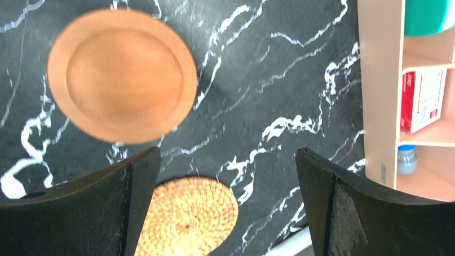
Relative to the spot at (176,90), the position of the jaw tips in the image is lower.
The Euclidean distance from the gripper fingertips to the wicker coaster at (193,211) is 4 in.
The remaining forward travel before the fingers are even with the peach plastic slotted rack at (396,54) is 3 in.
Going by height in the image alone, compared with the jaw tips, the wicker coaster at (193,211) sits lower.
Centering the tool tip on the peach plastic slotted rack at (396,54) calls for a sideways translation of 5 in to the right.
